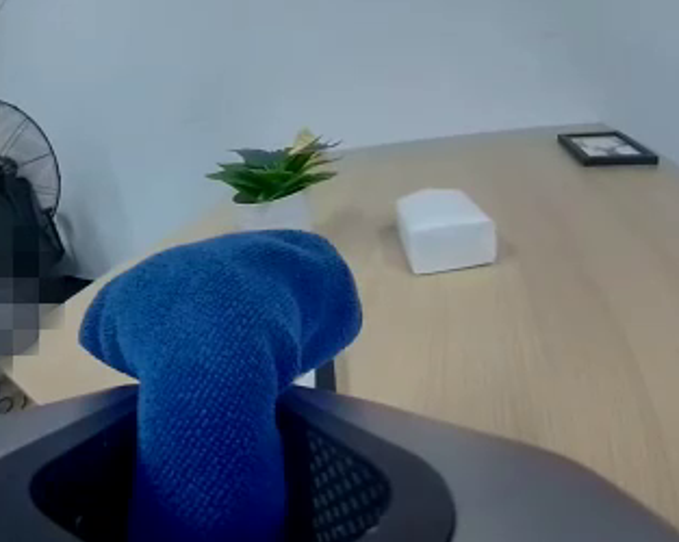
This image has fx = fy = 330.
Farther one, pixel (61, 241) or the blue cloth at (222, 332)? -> Pixel (61, 241).
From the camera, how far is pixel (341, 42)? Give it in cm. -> 85.9 centimeters.
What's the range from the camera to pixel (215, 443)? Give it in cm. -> 6.6 centimeters.
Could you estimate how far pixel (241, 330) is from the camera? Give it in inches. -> 3.1 inches.
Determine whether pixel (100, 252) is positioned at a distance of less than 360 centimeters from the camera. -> Yes.
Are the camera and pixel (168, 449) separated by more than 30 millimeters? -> Yes.
